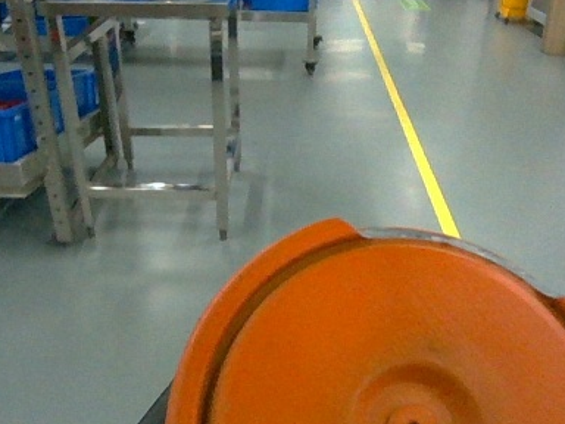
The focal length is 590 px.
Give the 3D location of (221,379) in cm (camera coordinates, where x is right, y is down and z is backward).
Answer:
(-0.7, 2.0, -7.0)

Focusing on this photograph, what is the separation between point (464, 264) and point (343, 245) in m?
0.015

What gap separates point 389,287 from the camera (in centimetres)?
7.1

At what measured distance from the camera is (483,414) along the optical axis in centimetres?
6.9

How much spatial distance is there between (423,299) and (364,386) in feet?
0.041

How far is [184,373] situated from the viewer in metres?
0.071

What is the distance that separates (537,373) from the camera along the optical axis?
6.9 centimetres

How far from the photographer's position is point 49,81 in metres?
2.121

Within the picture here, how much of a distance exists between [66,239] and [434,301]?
2.066 meters

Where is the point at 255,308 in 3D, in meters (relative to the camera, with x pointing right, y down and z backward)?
(-0.003, 0.012, -0.071)

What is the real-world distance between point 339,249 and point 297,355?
0.045 feet

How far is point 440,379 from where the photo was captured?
0.070 meters

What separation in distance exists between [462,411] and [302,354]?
20 millimetres

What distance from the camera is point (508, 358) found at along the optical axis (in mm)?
69

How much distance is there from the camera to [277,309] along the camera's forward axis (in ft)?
0.232

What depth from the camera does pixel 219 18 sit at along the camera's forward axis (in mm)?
1709

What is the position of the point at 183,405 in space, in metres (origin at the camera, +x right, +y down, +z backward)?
(-0.012, 0.023, -0.070)
